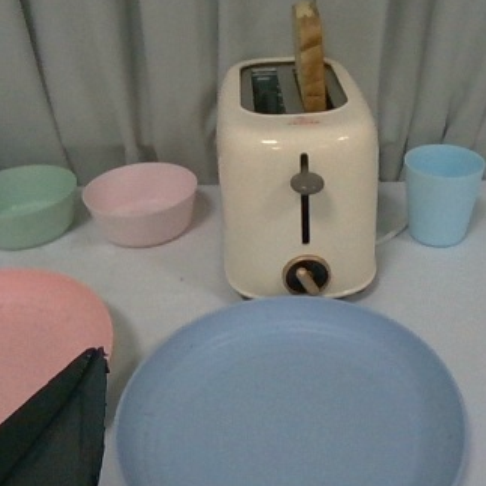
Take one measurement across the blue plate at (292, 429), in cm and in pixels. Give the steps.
Real size ≈ 22.7 cm
Edges: (115, 434), (465, 434)
Size in pixels = 465 - 115 = 350 px
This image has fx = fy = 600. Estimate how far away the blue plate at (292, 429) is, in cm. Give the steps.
Depth = focal length * real size / size in pixels = 600 * 22.7 / 350 = 38.9 cm
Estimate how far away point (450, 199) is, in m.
0.573
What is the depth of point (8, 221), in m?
0.597
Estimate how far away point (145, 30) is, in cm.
60.8
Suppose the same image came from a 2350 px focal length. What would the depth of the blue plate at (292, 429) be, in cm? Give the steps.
Depth = focal length * real size / size in pixels = 2350 * 22.7 / 350 = 152.4 cm
